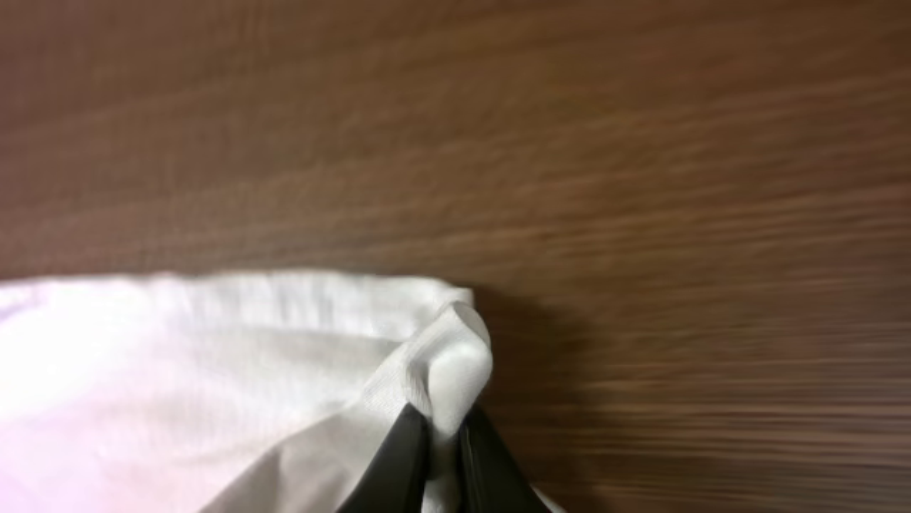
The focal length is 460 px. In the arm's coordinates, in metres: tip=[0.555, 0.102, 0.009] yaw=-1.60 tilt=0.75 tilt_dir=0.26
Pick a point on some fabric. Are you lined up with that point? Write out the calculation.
Fabric: pixel (207, 394)
Going straight down, the gripper lands at: (450, 424)
Error right in the image ≈ -0.080 m
Error up in the image ≈ 0.006 m
Image right, in the arm's axes = (cos(yaw), sin(yaw)) = (cos(-1.60), sin(-1.60)) = (-0.029, -1.000)
Image up, in the arm's axes = (-sin(yaw), cos(yaw)) = (1.000, -0.029)
Move = error right × image right + error up × image up = -0.080 × (-0.029, -1.000) + 0.006 × (1.000, -0.029) = (0.008, 0.080) m
Target = tip + move = (0.555, 0.102) + (0.008, 0.080) = (0.563, 0.182) m
Distance to move = √(0.008² + 0.080²) = 0.080 m
Lined up (within 0.02 m)? 0.080 ≥ 0.02, so no
